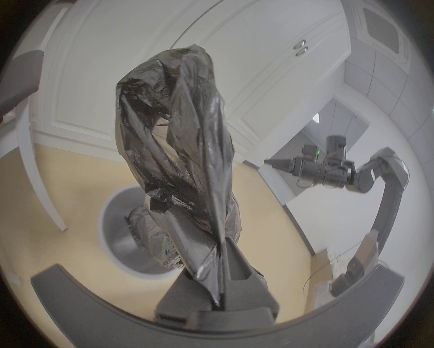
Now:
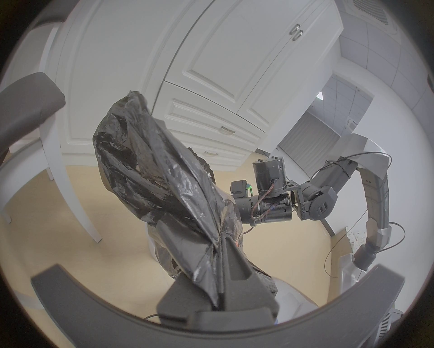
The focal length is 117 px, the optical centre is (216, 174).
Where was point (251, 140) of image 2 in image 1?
[239, 151]
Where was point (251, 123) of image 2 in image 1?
[241, 133]
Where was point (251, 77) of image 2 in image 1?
[246, 86]
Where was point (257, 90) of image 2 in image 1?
[251, 100]
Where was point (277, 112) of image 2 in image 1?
[270, 126]
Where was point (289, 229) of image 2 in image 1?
[268, 247]
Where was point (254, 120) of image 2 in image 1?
[244, 131]
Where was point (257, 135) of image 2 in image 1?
[246, 146]
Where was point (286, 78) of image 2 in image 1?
[284, 93]
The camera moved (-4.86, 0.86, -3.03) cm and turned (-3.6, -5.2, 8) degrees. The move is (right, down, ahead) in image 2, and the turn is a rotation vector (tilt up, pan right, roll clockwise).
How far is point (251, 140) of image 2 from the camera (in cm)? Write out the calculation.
In image 1: (239, 151)
Lens distortion: small
Without the rotation = (239, 151) rotated by (3.6, 5.2, -8) degrees = (247, 139)
Disparity in x = 247 - 251 = -4 px, too small to triangulate
Depth ≈ 81.7 cm
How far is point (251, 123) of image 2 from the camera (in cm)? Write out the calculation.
In image 1: (241, 133)
Lens distortion: small
Without the rotation = (241, 133) rotated by (3.6, 5.2, -8) degrees = (246, 120)
Disparity in x = 246 - 251 = -5 px, too small to triangulate
Depth ≈ 69.5 cm
